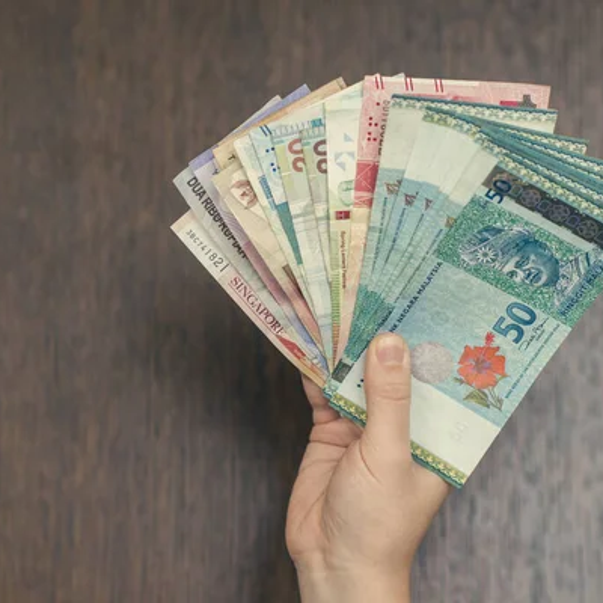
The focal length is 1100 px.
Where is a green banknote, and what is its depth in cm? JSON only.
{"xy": [495, 302], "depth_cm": 47.9}
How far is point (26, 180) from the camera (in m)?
0.575
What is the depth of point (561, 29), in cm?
56.1
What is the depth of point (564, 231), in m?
0.470
